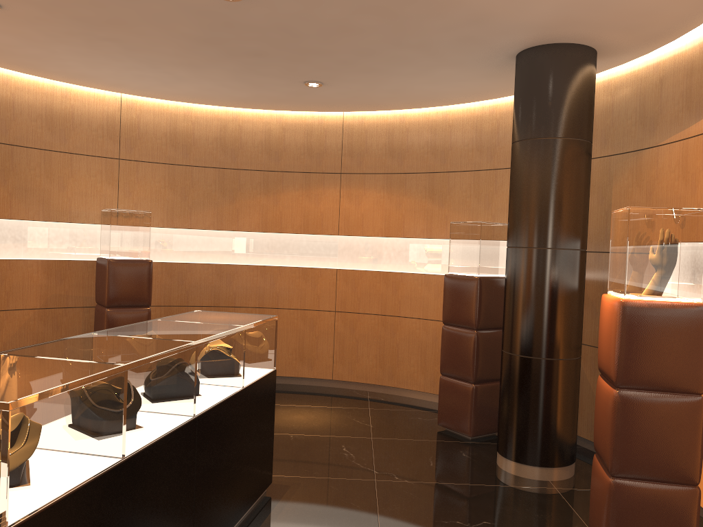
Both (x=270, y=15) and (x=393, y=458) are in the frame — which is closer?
(x=270, y=15)

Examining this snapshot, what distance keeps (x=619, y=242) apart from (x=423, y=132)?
381 cm

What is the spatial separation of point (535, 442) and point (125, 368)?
11.1ft

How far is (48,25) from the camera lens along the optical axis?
4636mm

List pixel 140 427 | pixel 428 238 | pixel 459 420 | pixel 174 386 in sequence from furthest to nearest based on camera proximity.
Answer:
pixel 428 238 → pixel 459 420 → pixel 174 386 → pixel 140 427

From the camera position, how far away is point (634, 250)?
3.29 m

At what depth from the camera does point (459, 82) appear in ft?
18.8

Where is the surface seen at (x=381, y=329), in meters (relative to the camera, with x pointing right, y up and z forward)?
(0.35, -0.78, 7.18)

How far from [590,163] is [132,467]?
153 inches

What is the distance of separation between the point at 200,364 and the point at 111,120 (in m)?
4.71

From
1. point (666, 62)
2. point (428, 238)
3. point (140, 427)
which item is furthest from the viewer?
point (428, 238)

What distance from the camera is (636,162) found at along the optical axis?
494 centimetres

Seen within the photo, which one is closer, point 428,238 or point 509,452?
point 509,452

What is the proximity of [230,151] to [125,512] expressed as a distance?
17.9 ft

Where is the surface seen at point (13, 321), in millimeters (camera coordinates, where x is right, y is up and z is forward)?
(-3443, -591, 6200)

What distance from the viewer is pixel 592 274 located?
538cm

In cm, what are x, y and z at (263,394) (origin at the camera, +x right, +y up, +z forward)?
(-57, -86, 398)

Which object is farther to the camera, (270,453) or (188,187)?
(188,187)

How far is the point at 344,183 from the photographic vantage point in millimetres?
7296

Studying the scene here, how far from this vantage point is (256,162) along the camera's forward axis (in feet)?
24.2

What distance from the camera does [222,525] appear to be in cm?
339

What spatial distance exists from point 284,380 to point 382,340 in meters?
1.35

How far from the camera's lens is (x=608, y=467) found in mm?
3331
